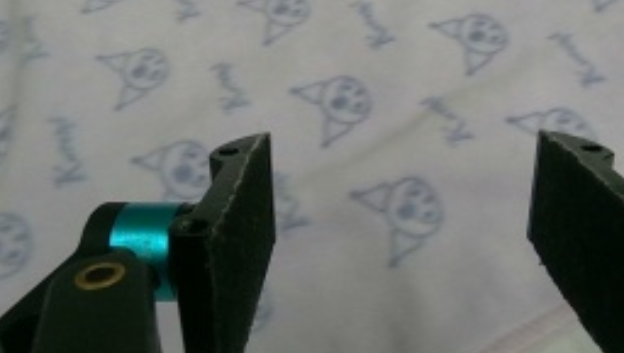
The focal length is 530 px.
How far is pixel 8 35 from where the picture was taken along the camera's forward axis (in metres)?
0.227

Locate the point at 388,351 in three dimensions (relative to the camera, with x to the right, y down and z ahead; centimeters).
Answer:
(2.2, 5.0, 15.1)

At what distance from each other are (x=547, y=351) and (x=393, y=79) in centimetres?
10.3

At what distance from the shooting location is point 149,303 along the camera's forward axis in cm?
6.5

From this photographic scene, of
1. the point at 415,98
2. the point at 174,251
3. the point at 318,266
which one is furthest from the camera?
the point at 415,98

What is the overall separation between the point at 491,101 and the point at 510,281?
0.208 feet

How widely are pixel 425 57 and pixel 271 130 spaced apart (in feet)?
0.209

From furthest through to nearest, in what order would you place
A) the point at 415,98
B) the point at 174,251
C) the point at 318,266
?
1. the point at 415,98
2. the point at 318,266
3. the point at 174,251

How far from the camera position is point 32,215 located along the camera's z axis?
18.4cm

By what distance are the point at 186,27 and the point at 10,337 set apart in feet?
0.545

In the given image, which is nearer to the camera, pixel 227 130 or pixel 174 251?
pixel 174 251

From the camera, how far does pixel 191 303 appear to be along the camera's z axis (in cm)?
7.3

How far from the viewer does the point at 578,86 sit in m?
0.184

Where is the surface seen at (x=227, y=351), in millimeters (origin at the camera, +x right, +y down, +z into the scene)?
(-12, 25, 77)

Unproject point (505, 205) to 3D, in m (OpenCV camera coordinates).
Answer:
(0.062, 0.009, 0.166)

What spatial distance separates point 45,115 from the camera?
0.669 feet

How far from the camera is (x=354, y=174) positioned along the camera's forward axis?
0.174 metres

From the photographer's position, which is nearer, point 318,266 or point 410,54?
point 318,266

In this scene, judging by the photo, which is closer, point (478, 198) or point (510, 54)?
point (478, 198)

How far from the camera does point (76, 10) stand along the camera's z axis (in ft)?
0.742

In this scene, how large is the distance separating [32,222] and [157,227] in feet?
0.407

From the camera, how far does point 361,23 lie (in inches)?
8.07

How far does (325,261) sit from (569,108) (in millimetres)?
102
